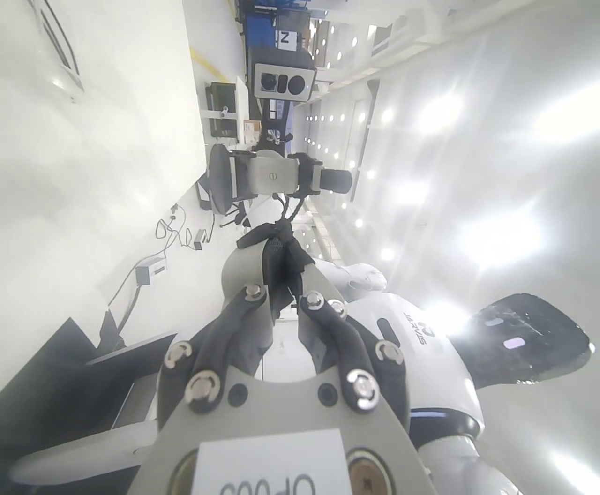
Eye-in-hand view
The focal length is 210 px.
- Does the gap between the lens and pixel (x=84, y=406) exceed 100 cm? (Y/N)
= N
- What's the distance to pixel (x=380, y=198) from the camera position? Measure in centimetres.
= 515.9
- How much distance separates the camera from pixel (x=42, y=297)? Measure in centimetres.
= 21.6
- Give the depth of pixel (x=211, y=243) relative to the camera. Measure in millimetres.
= 2950
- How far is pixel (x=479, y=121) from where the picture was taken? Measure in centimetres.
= 326.6
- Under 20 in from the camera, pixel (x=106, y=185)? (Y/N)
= Y
